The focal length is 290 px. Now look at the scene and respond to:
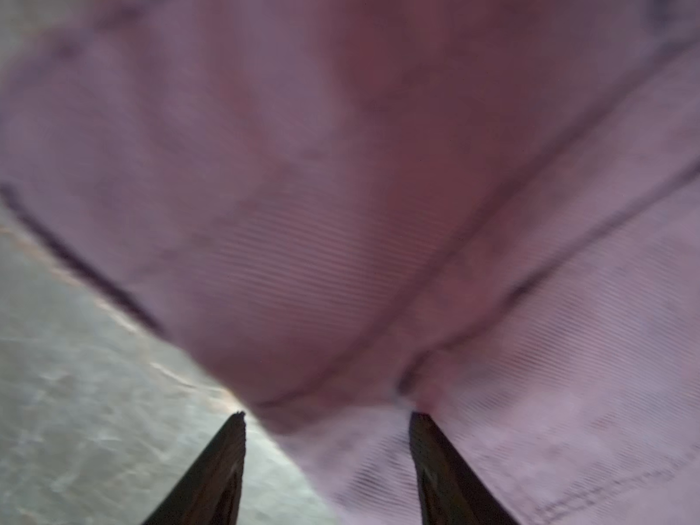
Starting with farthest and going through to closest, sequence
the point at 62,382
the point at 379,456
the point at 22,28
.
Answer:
the point at 379,456 > the point at 62,382 > the point at 22,28

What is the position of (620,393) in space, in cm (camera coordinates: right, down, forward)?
(9.9, 4.5, 11.7)

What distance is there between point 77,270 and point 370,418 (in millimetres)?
105

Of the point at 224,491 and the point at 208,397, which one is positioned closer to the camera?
the point at 224,491

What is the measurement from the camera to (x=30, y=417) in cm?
8.8

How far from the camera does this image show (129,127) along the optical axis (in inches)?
2.81

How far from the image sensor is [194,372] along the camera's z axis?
9.6 cm

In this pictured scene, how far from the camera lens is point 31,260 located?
75mm

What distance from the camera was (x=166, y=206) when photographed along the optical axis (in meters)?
0.08

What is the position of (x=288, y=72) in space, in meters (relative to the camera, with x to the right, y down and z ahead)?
(-0.016, -0.046, 0.076)

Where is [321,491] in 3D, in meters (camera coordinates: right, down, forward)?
(-0.012, 0.088, 0.121)

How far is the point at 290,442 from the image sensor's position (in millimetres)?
110

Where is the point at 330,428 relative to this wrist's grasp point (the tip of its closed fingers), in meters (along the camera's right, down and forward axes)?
(0.000, 0.007, 0.016)

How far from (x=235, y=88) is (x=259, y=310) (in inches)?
2.34

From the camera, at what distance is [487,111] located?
8.9 cm

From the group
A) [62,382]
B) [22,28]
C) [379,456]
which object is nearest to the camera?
[22,28]

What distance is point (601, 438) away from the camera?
122 mm

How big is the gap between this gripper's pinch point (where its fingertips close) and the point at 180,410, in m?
0.05

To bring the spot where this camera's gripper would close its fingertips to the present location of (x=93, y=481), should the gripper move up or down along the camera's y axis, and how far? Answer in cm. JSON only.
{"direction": "down", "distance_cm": 2.4}

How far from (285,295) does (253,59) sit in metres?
0.06

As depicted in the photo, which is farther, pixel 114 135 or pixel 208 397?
pixel 208 397

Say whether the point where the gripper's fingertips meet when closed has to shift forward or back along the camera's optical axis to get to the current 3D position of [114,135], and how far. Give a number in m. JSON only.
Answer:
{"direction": "back", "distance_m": 0.023}

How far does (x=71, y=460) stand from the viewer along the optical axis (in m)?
0.10

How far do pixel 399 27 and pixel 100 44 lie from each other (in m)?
0.07

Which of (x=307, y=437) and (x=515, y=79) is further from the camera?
(x=307, y=437)
